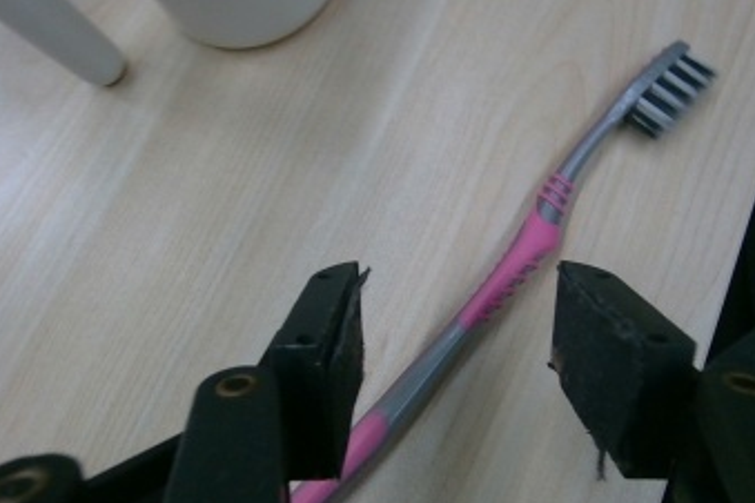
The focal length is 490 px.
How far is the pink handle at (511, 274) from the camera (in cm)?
13.8
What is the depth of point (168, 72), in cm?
17.6
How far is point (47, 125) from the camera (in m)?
0.177
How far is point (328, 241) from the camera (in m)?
0.151
